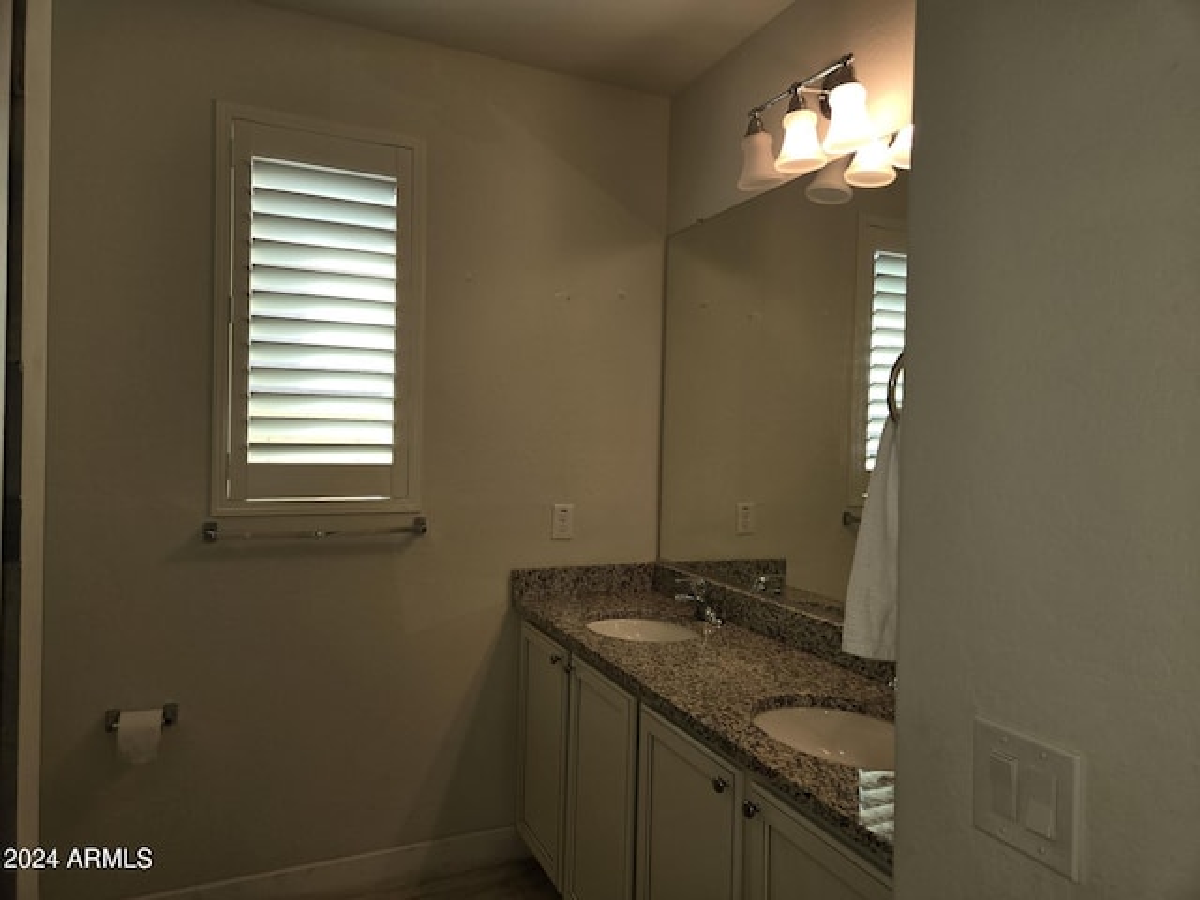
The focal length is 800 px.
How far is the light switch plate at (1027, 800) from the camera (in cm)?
72.9
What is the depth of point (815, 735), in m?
1.634
